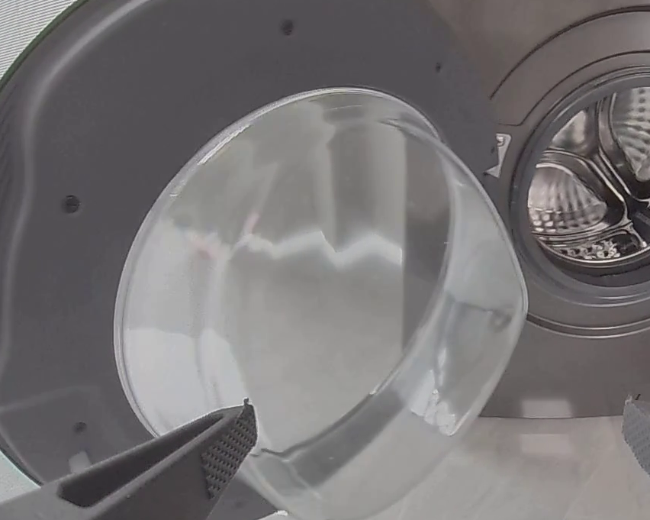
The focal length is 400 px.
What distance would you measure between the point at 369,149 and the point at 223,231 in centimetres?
10.4

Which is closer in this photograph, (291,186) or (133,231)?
(133,231)

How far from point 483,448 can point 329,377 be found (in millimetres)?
471

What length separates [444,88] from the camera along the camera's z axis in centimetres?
26.8

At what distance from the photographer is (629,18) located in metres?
0.27

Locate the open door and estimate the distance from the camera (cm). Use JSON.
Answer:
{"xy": [205, 204], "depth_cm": 20.0}

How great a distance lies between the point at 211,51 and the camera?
166 mm

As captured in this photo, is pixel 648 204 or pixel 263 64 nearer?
pixel 263 64

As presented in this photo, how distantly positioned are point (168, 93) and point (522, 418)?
74.1cm

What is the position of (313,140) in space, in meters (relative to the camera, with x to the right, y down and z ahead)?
(-0.008, -0.068, 0.222)

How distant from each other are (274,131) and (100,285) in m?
0.11

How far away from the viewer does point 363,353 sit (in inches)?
13.00

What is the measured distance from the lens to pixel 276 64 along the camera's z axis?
188mm

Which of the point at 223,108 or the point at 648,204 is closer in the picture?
the point at 223,108

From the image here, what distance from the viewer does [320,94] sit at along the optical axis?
210mm

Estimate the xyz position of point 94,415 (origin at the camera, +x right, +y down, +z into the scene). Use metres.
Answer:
(-0.124, 0.082, 0.201)

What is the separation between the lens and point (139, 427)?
22.3 cm

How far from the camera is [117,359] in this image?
7.90 inches
